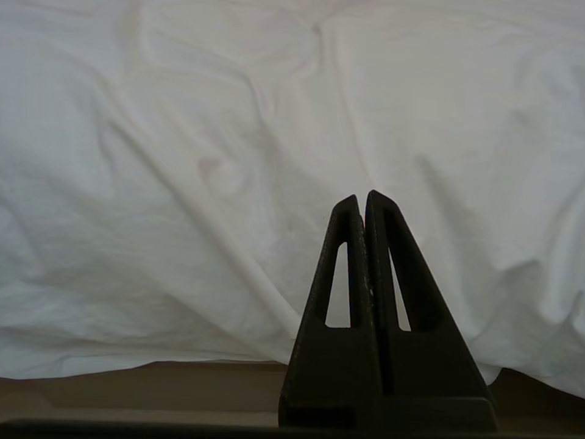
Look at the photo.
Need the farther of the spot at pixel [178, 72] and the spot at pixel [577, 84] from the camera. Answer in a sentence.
The spot at pixel [178, 72] is deeper.

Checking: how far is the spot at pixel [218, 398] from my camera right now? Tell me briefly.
About 708 mm from the camera.

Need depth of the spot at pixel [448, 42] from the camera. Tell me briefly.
Roughly 368 mm from the viewpoint.

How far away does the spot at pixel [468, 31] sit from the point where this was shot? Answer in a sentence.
It's roughly 378 mm from the lens.

